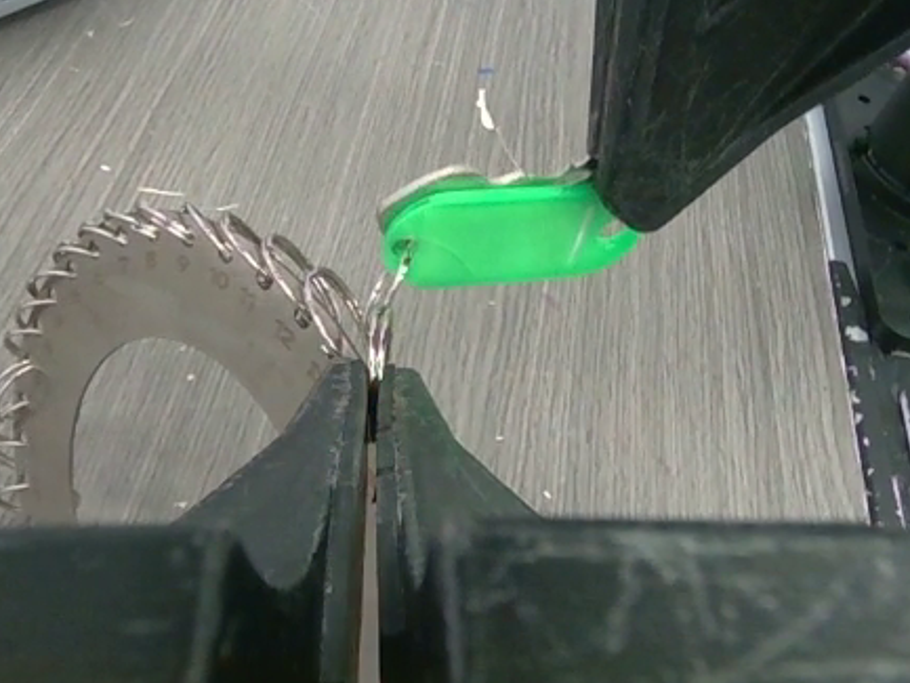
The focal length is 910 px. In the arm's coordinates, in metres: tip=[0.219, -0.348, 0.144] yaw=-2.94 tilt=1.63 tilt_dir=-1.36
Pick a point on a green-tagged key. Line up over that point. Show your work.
Green-tagged key: pixel (518, 228)
Spot straight below the gripper: (327, 666)
Offset right in the picture ≈ 0.024 m
Offset up in the picture ≈ 0.023 m
Picture right, in the arm's axes = (cos(yaw), sin(yaw)) = (cos(-2.94), sin(-2.94)) = (-0.980, -0.200)
Picture up, in the arm's axes = (-sin(yaw), cos(yaw)) = (0.200, -0.980)
Move = offset right · picture right + offset up · picture up = 0.024 · (-0.980, -0.200) + 0.023 · (0.200, -0.980) = (-0.019, -0.027) m
New position = tip + move = (0.219, -0.348) + (-0.019, -0.027) = (0.200, -0.375) m
Distance to move = √((-0.019)² + (-0.027)²) = 0.033 m
Lined up already (within 0.02 m)? 0.033 ≥ 0.02, so no
